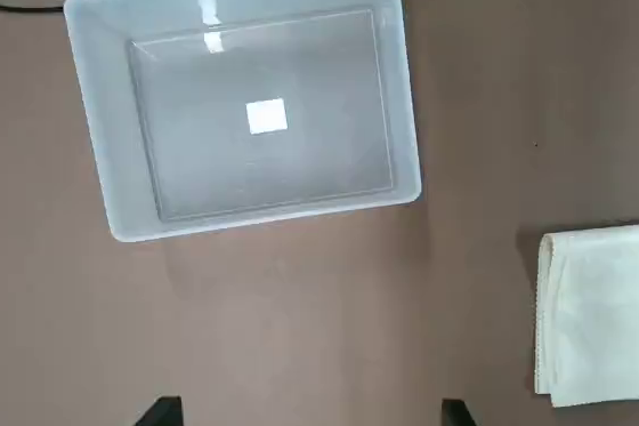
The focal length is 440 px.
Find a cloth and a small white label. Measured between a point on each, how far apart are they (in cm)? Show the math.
Cloth: at (619, 289), depth: about 55.3 cm
Small white label: at (266, 115), depth: about 53.6 cm
Difference across the image: about 48.9 cm
Depth difference = 55.3 - 53.6 = 1.7 cm
Straight-line distance = sqrt(difference across the image^2 + depth difference^2) = sqrt(48.9^2 + 1.7^2) = 48.9 cm
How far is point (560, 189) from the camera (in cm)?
54.5
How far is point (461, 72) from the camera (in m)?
0.525
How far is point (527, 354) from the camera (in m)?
0.575
